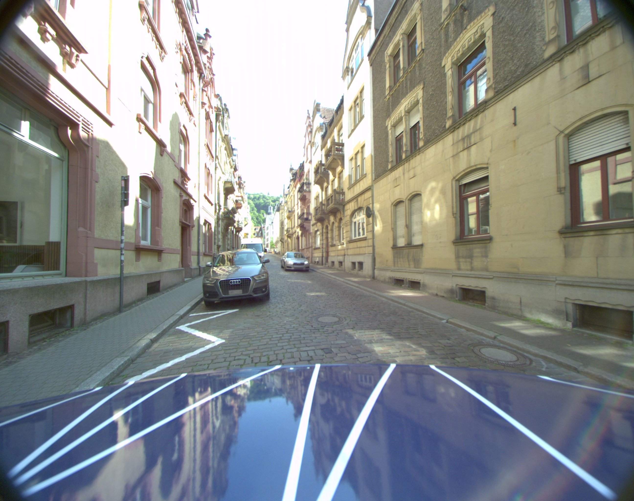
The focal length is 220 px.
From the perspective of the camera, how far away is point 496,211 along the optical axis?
17.6 feet

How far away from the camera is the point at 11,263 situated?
4.84 m

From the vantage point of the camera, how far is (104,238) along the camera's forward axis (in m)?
5.07

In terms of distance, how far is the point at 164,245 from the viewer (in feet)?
26.9

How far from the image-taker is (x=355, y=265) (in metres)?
13.7

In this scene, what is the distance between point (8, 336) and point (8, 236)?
3.70 metres

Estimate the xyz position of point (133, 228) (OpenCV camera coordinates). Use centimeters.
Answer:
(-515, -69, 621)

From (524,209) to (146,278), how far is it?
9954 millimetres

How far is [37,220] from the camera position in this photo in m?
5.22

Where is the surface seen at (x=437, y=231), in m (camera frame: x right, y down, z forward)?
(3.86, -0.69, 7.20)

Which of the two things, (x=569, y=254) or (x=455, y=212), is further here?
(x=455, y=212)

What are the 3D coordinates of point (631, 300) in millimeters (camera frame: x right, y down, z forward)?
(4770, 726, 3392)

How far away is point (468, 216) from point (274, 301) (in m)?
6.50

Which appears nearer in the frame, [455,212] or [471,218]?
[455,212]

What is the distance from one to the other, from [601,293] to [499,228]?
2067mm

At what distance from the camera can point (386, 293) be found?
8.33 meters

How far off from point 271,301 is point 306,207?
2148 cm

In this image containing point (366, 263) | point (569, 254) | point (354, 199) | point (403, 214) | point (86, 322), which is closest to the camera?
point (569, 254)

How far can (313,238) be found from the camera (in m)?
24.0

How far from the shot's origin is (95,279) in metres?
4.80

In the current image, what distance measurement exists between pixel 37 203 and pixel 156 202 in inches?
108

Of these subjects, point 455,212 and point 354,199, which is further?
point 354,199

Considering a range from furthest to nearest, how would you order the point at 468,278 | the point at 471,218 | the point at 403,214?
the point at 403,214 → the point at 471,218 → the point at 468,278
